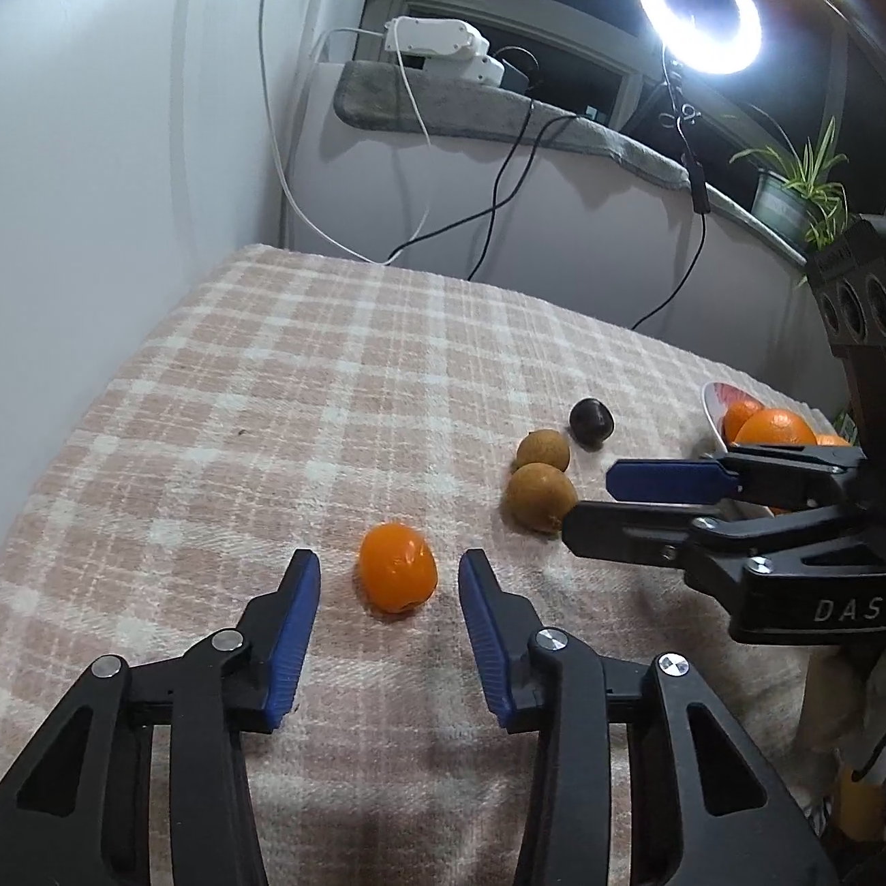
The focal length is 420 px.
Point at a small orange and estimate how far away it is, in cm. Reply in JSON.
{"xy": [399, 576], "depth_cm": 11.9}
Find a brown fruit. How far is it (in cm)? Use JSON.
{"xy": [540, 496], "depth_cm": 15.2}
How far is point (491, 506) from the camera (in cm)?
16.6
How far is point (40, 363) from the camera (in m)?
0.125
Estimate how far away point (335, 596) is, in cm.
12.8
